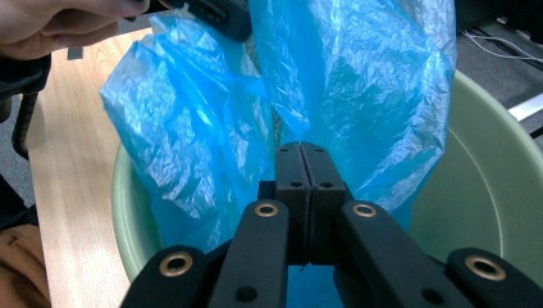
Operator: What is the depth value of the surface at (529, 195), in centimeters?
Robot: 15.7 centimeters.
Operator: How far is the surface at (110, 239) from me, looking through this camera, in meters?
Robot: 0.297 meters.
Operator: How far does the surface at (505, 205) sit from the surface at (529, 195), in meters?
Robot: 0.013 meters.
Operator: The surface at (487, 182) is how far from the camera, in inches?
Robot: 7.1 inches.
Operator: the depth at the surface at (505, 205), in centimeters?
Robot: 16.6 centimeters.
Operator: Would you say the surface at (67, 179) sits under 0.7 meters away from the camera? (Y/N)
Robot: Y.
